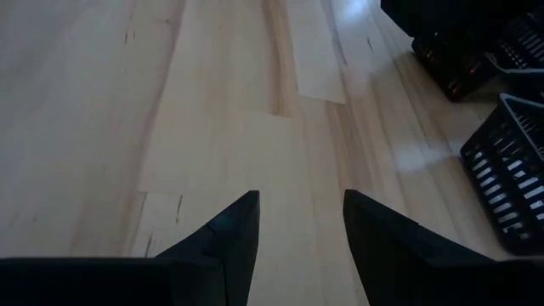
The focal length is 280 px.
> What's the camera depth reading for the surface at 511,39?
33cm.
> Estimate depth: the surface at 114,53.
17cm.
> The surface at 114,53 is how far from the surface at 511,39?
43cm.
> How far is it from the surface at 395,201 over to the surface at 359,223?
11cm.
> What distance is the surface at 395,201 from the camera at?
18cm.
